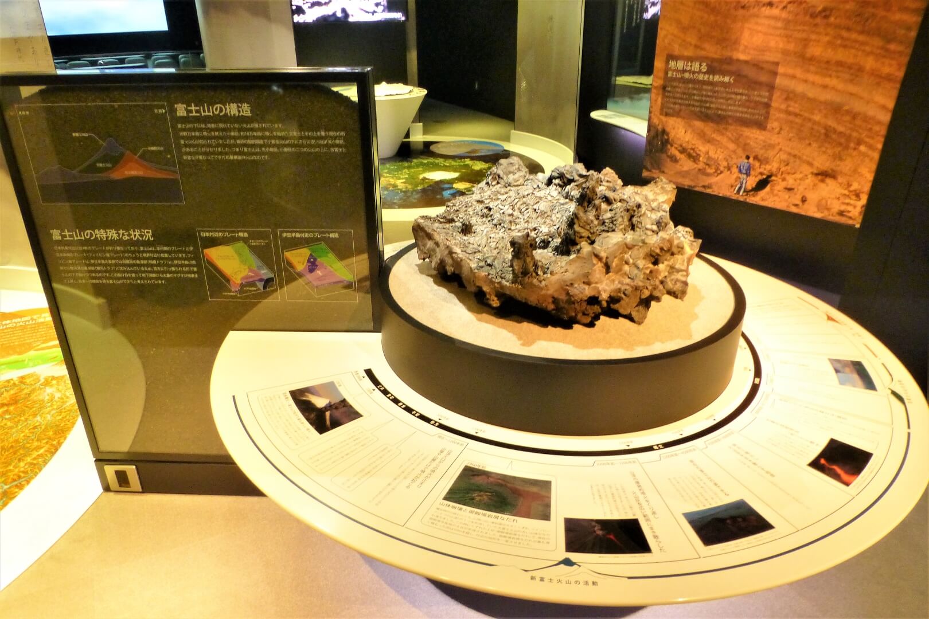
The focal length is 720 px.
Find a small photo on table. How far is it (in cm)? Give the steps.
Location: (502, 494)
Edge pixels: (452, 485), (551, 501)
Apparent size = sqrt((551 - 452)^2 + (501 - 485)^2) = 100 px
Actual size: about 18.9 cm
Depth = focal length * actual size / apparent size = 720 * 18.9 / 100 = 136.1 cm
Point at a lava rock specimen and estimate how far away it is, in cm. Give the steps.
Location: (563, 241)
Edge pixels: (413, 229), (694, 254)
Apparent size = sqrt((694 - 413)^2 + (254 - 229)^2) = 282 px
Actual size: about 65.4 cm
Depth = focal length * actual size / apparent size = 720 * 65.4 / 282 = 167.0 cm
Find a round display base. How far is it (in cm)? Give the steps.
Location: (559, 353)
Edge pixels: (383, 345), (732, 365)
Apparent size = sqrt((732 - 383)^2 + (365 - 345)^2) = 350 px
Actual size: about 75.6 cm
Depth = focal length * actual size / apparent size = 720 * 75.6 / 350 = 155.5 cm
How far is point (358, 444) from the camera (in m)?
1.49
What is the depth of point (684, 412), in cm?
157.5
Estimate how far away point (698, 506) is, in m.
1.33
